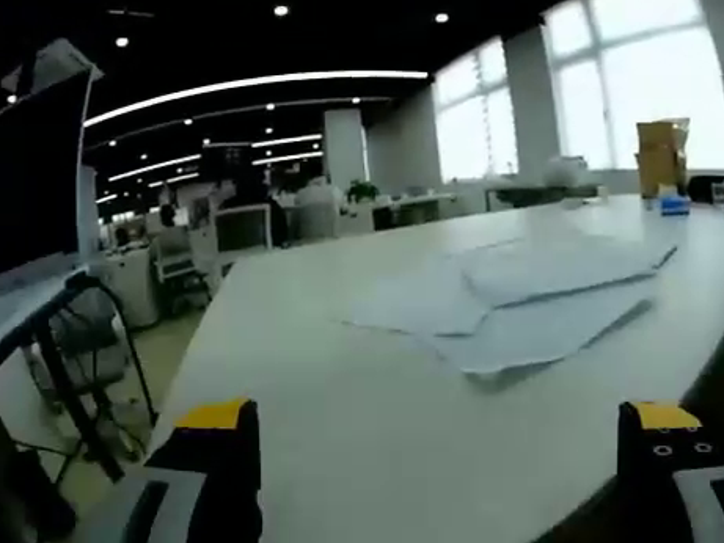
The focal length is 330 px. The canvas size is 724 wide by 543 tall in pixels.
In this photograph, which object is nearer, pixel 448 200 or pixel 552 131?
pixel 552 131

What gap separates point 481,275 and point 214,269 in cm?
210.3

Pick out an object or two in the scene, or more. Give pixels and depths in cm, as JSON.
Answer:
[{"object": "cardboard box", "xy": [661, 157], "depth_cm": 109.5}, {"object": "big white table", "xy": [371, 440], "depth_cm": 21.0}]

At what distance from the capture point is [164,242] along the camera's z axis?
3.074 meters

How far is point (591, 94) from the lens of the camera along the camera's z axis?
2.108 meters

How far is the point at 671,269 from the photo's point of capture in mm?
353

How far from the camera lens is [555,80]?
241.8 cm

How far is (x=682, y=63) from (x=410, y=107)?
4579 mm

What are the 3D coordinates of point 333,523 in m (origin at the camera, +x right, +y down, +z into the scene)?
(-0.024, 0.137, 0.144)

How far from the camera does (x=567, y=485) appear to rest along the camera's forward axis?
0.414ft

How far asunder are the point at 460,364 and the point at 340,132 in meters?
6.096

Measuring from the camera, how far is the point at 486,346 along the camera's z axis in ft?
0.997

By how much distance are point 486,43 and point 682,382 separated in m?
4.325

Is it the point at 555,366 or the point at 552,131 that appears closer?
the point at 555,366

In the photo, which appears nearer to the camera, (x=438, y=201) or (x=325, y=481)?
(x=325, y=481)

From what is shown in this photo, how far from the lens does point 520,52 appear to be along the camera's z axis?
2678 millimetres

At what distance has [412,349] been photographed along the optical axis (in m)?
0.330

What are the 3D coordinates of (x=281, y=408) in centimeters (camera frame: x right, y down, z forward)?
(-7.3, 11.6, 26.3)
